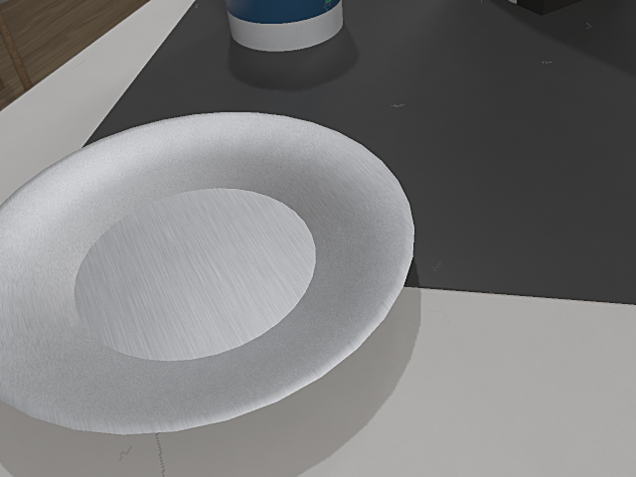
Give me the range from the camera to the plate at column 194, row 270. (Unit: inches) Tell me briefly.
Depth: 8.5 inches.
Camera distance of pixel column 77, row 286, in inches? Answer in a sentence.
I'd estimate 8.4 inches.
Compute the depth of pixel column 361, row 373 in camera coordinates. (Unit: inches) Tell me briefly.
7.3 inches, roughly.
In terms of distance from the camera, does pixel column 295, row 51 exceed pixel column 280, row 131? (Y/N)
Y
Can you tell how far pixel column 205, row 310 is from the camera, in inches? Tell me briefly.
8.0 inches from the camera.
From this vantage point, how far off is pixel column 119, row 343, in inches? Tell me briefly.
Somewhere near 7.7 inches.
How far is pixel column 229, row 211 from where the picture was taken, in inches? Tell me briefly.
Roughly 9.4 inches from the viewpoint.
